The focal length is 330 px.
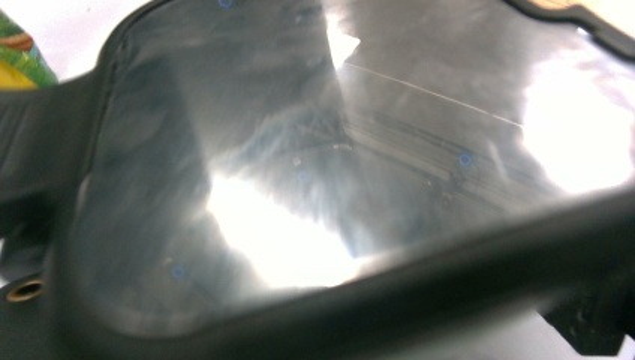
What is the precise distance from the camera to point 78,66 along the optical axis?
225 millimetres

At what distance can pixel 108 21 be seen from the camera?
0.261 metres

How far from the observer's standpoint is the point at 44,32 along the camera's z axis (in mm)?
259

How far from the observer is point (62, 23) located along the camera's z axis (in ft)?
0.875

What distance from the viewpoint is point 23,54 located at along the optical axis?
195 millimetres

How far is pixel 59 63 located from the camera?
0.229 meters

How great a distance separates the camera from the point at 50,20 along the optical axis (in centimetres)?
27.1
